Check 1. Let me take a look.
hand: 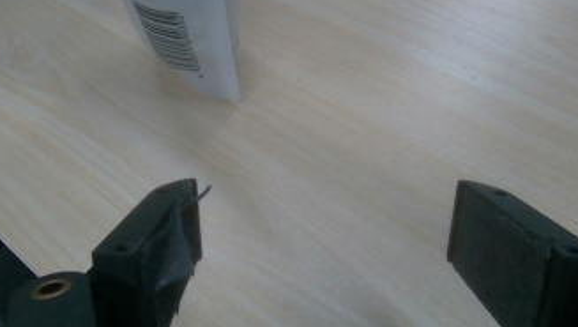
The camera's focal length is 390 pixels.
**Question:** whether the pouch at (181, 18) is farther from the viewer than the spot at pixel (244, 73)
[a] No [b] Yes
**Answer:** [a] No

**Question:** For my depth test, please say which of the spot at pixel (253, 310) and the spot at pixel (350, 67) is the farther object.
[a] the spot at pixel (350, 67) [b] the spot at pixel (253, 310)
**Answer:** [a] the spot at pixel (350, 67)

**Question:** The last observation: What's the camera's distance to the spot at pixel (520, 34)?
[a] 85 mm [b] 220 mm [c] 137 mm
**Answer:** [b] 220 mm

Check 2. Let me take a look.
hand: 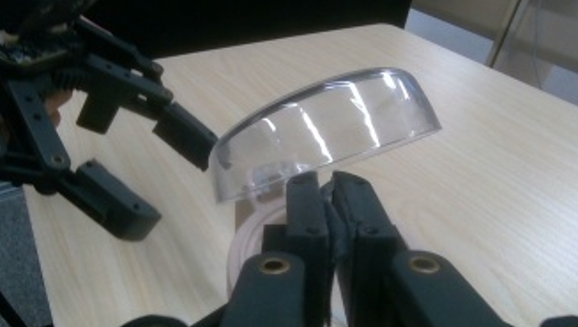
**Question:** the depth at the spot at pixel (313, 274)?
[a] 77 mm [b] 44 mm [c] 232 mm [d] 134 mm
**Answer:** [a] 77 mm

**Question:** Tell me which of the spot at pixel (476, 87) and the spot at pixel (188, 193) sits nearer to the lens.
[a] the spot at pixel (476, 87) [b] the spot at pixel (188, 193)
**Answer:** [b] the spot at pixel (188, 193)

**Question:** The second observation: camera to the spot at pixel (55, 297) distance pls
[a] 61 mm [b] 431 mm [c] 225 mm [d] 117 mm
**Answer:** [c] 225 mm

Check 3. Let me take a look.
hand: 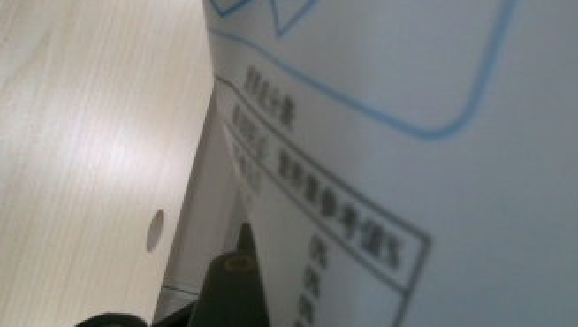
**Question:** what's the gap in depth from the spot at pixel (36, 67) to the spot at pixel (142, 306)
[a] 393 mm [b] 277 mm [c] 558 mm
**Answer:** [b] 277 mm

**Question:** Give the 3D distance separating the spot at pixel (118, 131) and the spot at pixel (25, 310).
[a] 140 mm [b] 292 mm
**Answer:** [a] 140 mm

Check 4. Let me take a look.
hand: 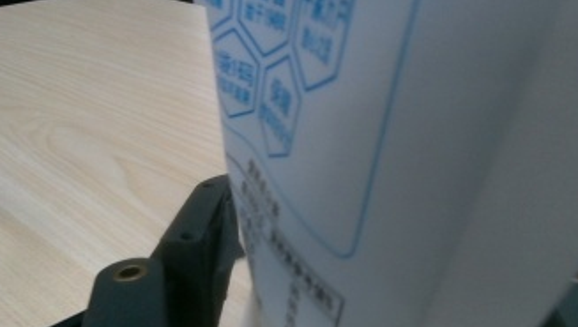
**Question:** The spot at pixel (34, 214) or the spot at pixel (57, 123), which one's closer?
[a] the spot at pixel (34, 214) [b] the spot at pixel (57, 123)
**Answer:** [a] the spot at pixel (34, 214)

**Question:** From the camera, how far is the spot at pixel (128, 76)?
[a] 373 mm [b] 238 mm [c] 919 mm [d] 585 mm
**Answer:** [a] 373 mm

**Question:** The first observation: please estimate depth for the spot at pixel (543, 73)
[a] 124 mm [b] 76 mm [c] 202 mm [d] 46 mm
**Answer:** [c] 202 mm

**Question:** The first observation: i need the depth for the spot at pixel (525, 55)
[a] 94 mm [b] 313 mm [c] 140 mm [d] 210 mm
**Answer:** [d] 210 mm

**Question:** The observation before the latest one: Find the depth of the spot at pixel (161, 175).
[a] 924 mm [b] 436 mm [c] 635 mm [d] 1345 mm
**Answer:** [b] 436 mm

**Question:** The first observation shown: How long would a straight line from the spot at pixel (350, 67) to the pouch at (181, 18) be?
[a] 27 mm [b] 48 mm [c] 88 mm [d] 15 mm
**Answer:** [c] 88 mm

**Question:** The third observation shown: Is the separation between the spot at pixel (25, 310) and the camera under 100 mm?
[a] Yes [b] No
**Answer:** [b] No

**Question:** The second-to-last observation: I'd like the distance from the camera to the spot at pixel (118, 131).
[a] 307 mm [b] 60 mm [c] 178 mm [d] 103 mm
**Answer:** [a] 307 mm

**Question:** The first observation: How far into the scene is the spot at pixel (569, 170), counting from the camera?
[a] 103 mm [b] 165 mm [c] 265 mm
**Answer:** [b] 165 mm

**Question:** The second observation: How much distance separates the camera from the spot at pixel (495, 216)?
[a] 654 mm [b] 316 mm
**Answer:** [b] 316 mm

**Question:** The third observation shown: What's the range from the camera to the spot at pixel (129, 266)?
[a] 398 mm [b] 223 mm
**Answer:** [a] 398 mm

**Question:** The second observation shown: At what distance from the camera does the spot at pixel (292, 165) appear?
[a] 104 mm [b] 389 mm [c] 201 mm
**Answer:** [a] 104 mm

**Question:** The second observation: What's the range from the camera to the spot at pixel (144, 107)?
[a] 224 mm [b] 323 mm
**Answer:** [a] 224 mm

